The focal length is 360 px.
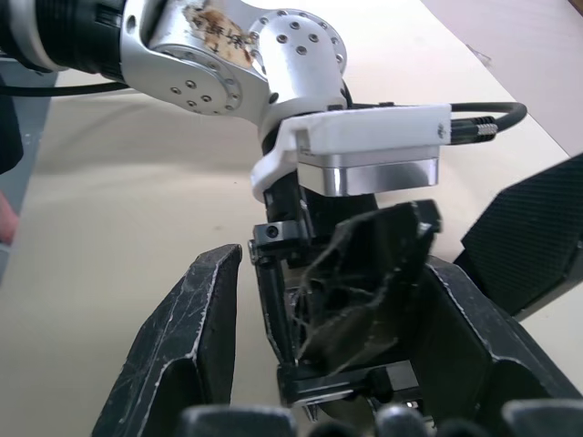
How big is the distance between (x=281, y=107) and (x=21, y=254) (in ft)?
0.521

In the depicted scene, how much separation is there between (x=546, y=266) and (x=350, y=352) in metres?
0.051

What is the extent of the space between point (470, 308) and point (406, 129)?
0.043m

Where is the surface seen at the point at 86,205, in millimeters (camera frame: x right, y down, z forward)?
(-127, -4, 207)

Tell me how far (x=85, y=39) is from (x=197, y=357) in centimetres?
19.2

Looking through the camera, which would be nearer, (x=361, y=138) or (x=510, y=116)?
(x=361, y=138)

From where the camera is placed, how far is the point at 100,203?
0.686 feet

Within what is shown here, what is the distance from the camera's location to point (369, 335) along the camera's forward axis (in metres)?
0.080

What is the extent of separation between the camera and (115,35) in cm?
17.8

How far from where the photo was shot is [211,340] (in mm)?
64

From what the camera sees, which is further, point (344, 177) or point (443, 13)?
point (443, 13)

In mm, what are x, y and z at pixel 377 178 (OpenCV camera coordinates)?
(20, -8, 88)

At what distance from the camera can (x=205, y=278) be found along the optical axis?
75 mm

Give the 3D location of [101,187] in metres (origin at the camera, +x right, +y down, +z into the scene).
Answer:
(-0.123, -0.016, 0.216)

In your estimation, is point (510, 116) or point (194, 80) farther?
point (194, 80)

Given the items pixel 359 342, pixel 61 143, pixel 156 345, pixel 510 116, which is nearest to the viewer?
pixel 156 345

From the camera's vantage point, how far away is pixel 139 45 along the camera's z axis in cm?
17.5

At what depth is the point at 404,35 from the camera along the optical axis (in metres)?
0.378

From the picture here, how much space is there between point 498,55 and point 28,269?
446 mm

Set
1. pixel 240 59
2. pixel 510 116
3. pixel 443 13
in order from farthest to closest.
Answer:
1. pixel 443 13
2. pixel 240 59
3. pixel 510 116

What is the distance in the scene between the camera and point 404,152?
8.7 centimetres

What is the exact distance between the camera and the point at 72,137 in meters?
0.238

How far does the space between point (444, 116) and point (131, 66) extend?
16.7 cm
